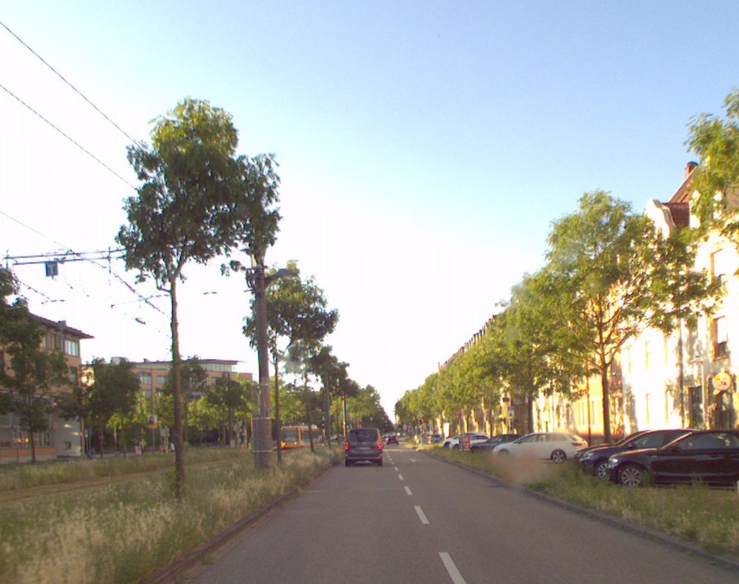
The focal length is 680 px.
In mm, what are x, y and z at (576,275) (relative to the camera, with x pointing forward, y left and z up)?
(23870, -6988, 447)

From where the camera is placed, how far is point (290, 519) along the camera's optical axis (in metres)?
11.8

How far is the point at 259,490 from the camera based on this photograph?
13156mm

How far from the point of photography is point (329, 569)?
7.27m

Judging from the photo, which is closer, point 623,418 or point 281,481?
point 281,481

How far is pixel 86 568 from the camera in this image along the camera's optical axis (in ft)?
18.7

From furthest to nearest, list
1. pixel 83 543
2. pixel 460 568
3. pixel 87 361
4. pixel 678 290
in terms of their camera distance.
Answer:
pixel 87 361 > pixel 678 290 > pixel 460 568 > pixel 83 543

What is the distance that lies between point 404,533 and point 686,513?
13.2 feet

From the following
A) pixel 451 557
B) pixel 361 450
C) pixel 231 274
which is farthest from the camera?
pixel 361 450

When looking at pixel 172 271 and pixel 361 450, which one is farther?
pixel 361 450

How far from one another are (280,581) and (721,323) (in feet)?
109

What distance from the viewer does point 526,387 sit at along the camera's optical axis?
3556 centimetres

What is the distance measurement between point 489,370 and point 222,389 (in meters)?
34.0

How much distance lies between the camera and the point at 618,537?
9380mm

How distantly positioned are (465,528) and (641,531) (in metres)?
2.61

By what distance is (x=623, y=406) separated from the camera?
46634 mm

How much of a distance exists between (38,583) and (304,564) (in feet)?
11.1

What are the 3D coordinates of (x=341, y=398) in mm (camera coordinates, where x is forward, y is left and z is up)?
(74822, 3295, -11661)

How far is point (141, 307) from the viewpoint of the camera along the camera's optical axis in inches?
878

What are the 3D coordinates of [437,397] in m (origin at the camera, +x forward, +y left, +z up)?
(77.15, -7.55, -11.92)

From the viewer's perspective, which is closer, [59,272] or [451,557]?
[451,557]

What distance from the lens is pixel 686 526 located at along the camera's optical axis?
864 centimetres

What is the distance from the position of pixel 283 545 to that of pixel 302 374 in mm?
29533
